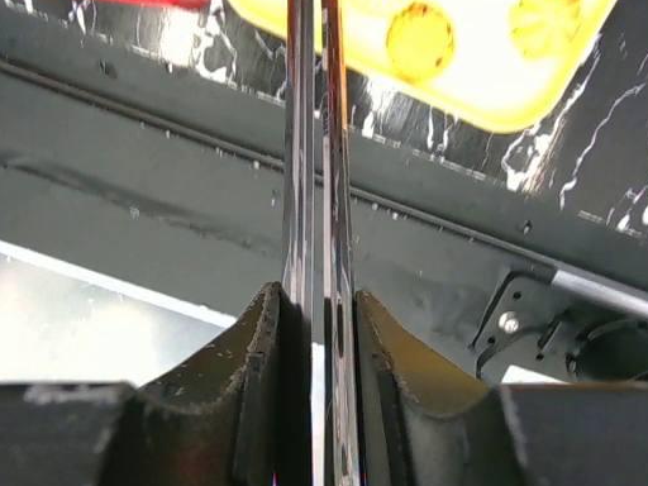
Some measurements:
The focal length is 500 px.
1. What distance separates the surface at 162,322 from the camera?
37.9 cm or so.
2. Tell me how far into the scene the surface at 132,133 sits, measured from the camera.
I'd estimate 33.0 cm.
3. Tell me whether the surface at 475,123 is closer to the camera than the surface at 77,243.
Yes.
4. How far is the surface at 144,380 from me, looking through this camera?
Depth: 40.1 cm.
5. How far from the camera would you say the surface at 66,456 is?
The camera is 3.2 cm from the surface at 66,456.
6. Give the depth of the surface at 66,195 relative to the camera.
The camera is 34.5 cm from the surface at 66,195.
